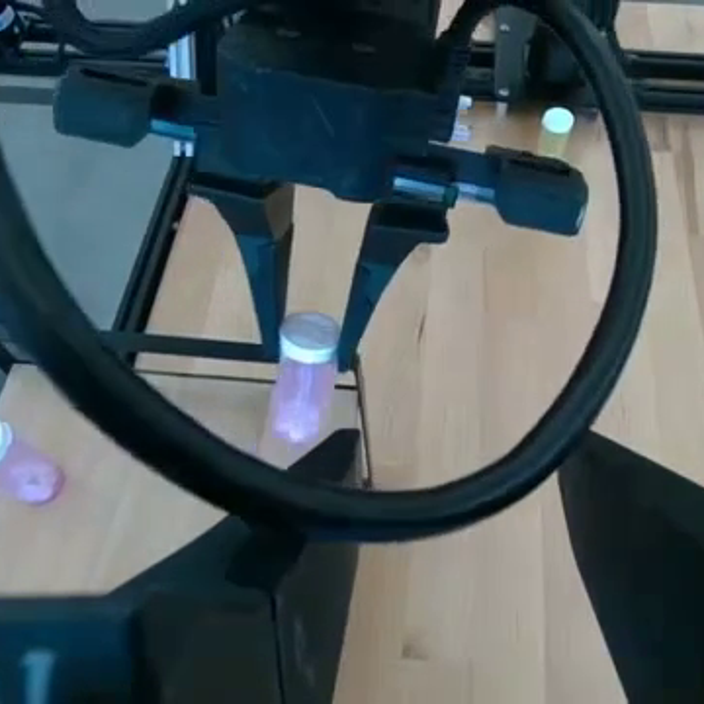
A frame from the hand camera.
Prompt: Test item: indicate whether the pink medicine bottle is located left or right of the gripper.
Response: It's left for the pink medicine bottle.

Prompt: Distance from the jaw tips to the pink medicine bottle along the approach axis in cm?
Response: That'd be 15.4 cm.

